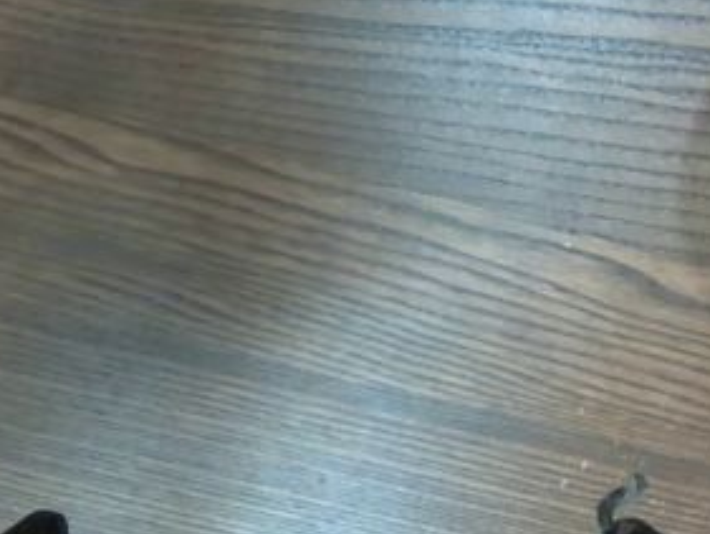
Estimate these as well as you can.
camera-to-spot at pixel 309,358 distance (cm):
29.7
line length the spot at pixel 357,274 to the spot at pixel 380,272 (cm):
0.8
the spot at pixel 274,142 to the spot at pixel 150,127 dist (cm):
4.1
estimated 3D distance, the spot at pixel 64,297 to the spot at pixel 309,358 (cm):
8.9
